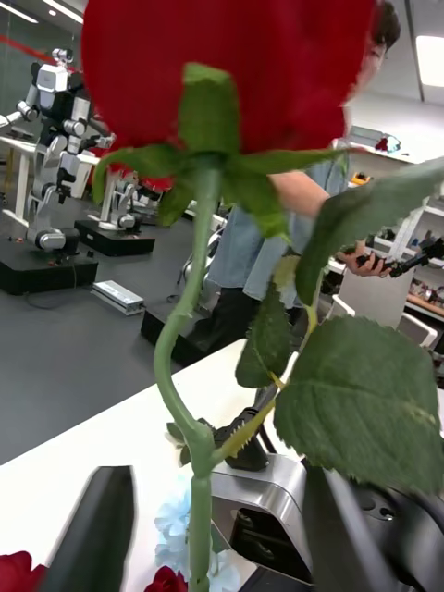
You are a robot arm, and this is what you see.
**For the log: distance between pixel x=55, y=79 and pixel x=70, y=85?
A) 0.14 metres
B) 0.09 metres
C) 0.06 metres**
B

**In the actual world, pixel x=224, y=413 is how far from pixel x=137, y=561?
A) 0.22 metres
B) 0.16 metres
C) 0.32 metres**
C

**How far away does pixel x=160, y=236 sit from the point where this was shot?
A) 0.68 metres
B) 1.32 metres
C) 2.56 metres
D) 4.96 metres**
D

**Depth check: is pixel x=111, y=232 in front of pixel x=224, y=413 from the camera's point of view?
A) No
B) Yes**
A

**Seen from the camera, which is farther off, pixel x=70, y=85 or pixel x=40, y=555?
A) pixel x=40, y=555
B) pixel x=70, y=85**
B

**Camera-to-pixel x=137, y=561 range?
A) 1.11 metres
B) 0.67 metres
C) 0.41 metres**
C

